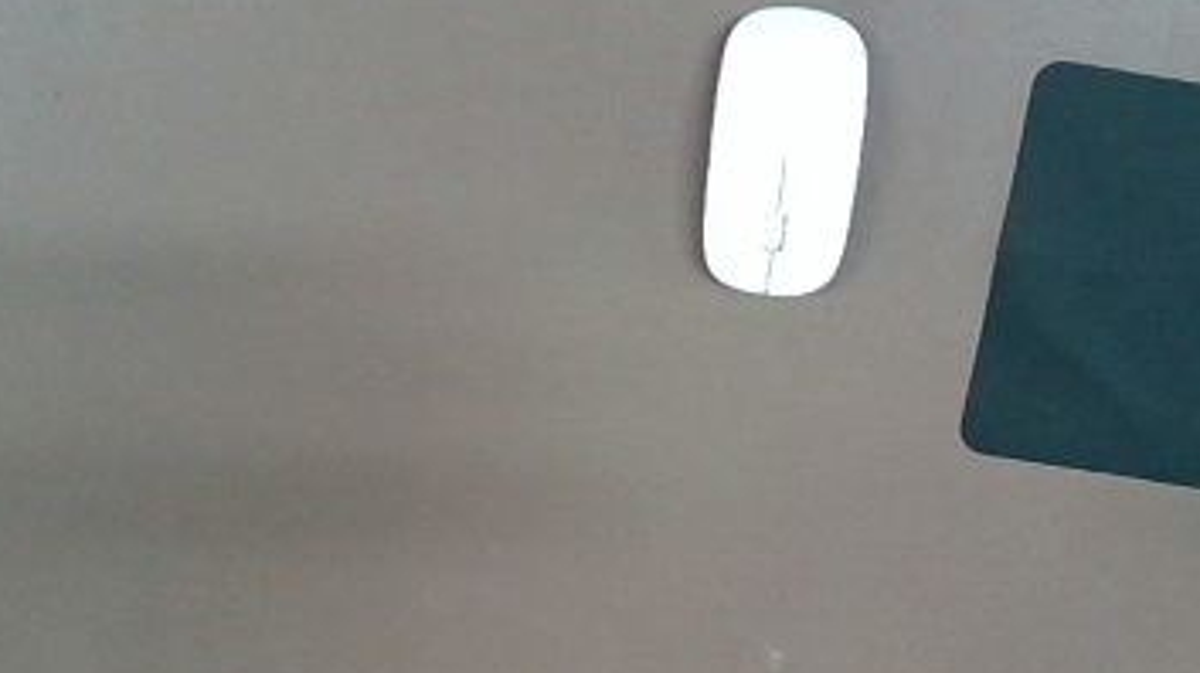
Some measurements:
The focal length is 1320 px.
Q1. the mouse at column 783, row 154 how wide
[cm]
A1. 6.1cm

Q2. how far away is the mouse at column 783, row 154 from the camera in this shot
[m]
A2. 0.517m

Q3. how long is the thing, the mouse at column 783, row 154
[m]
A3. 0.113m

